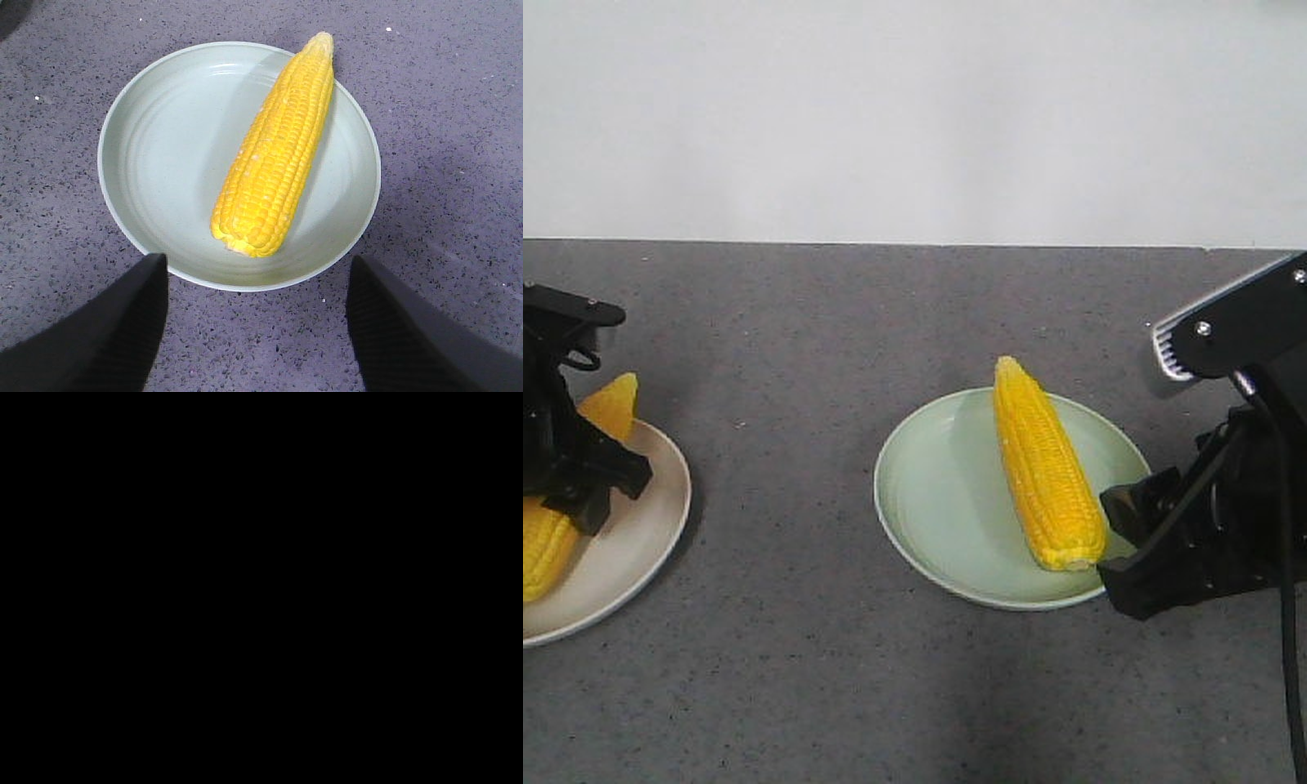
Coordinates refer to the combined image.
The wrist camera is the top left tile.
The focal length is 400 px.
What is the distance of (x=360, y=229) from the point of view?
0.27 m

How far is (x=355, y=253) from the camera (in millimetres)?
286

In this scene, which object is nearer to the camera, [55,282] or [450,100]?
[55,282]

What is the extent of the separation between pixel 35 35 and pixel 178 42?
11.2 centimetres

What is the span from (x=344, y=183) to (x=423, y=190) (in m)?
0.07

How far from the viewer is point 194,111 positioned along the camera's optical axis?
0.31 meters

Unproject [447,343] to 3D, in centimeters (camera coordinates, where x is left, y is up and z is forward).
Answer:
(-3.3, -2.9, 7.5)

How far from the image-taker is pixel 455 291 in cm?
28.6

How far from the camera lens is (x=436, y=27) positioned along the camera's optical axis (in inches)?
15.80

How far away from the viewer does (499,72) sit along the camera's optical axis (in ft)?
1.27

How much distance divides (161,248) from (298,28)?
237mm

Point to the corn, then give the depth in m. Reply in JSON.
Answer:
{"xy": [278, 155], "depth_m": 0.251}

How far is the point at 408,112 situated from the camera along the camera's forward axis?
34.9 cm

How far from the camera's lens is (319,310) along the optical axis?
0.27 meters

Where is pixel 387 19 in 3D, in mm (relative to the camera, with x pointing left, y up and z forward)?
(-118, 160, 395)

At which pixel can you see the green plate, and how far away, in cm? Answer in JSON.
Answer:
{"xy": [164, 147], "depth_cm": 29.1}

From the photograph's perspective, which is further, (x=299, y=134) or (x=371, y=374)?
(x=299, y=134)

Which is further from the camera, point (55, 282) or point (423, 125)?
point (423, 125)

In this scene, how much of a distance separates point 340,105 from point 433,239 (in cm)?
12.2
